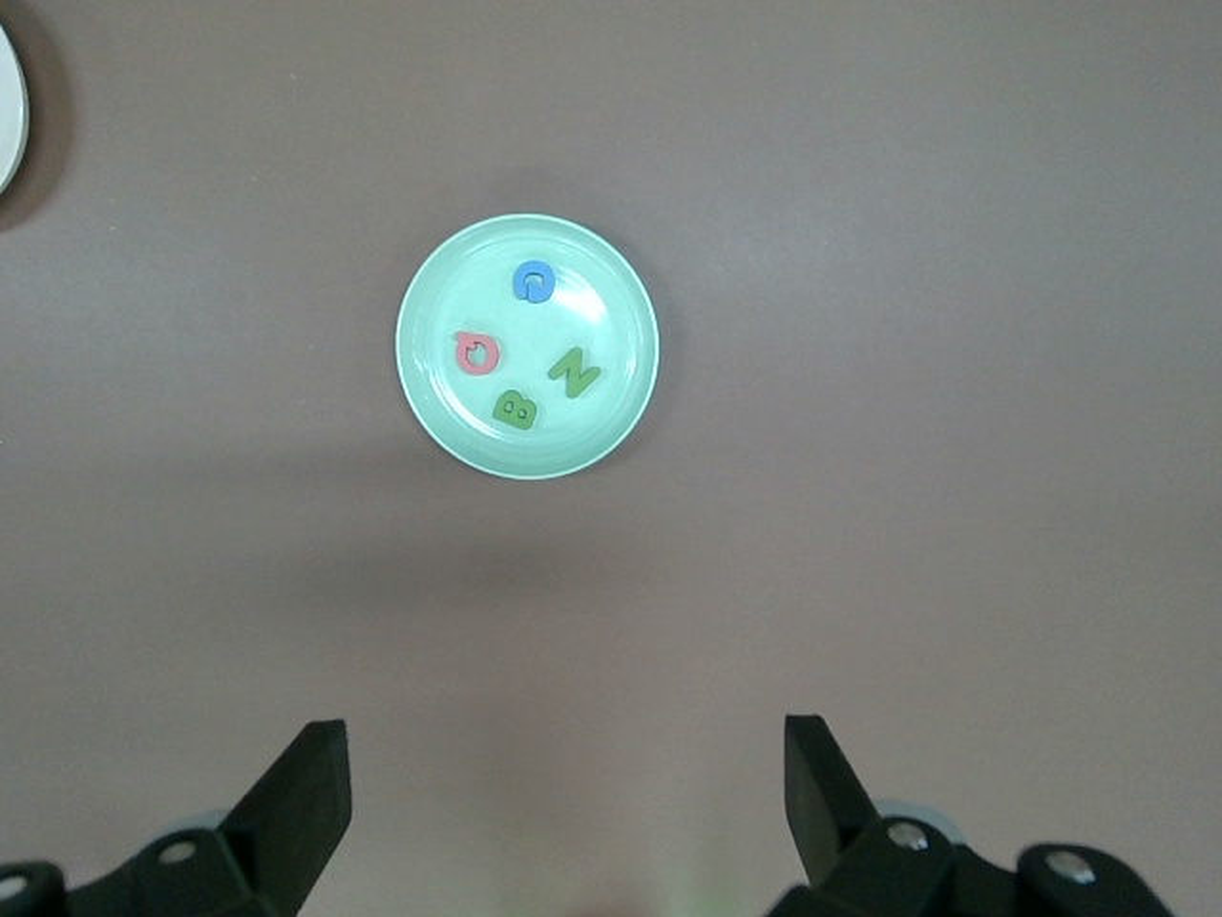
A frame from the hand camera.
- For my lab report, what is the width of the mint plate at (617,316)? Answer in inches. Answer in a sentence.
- The span of the mint plate at (617,316) from edge to edge is 7.8 inches.
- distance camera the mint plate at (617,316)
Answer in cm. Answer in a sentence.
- From where the picture was taken, the mint plate at (617,316) is about 57.0 centimeters away.
